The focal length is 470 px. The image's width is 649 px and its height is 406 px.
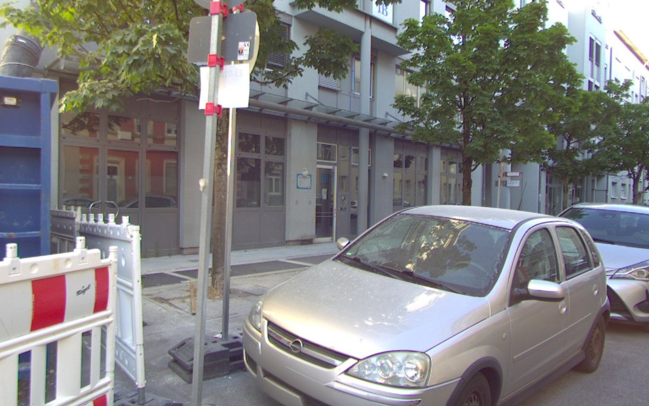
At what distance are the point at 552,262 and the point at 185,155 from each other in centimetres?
830

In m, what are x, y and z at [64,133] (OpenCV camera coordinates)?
(-4.99, -1.28, 8.52)

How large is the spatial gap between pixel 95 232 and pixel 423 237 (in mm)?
7460

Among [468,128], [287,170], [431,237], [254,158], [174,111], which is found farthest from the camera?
[254,158]

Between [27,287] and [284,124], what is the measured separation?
807 cm

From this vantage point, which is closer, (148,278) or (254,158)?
(148,278)

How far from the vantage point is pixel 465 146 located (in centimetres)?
1167

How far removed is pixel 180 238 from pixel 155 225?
2.33ft

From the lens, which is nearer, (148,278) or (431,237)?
(431,237)

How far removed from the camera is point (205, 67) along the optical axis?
95.4 inches

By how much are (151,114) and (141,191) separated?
163 cm

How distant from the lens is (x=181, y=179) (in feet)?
34.5

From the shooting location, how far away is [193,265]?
890 cm

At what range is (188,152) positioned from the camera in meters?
10.5

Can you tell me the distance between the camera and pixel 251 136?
14.2 meters

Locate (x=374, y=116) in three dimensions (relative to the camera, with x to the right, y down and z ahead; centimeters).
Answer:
(143, -241, 1397)

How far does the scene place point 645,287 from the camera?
6005 mm

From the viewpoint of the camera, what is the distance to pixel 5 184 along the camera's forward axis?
280cm

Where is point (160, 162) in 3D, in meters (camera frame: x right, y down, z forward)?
(-6.42, -1.52, 17.83)

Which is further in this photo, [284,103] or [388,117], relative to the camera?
[388,117]

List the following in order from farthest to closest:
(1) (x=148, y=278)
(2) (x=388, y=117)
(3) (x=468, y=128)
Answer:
(2) (x=388, y=117) → (3) (x=468, y=128) → (1) (x=148, y=278)

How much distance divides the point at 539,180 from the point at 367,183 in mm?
18101

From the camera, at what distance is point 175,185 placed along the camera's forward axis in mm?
10417
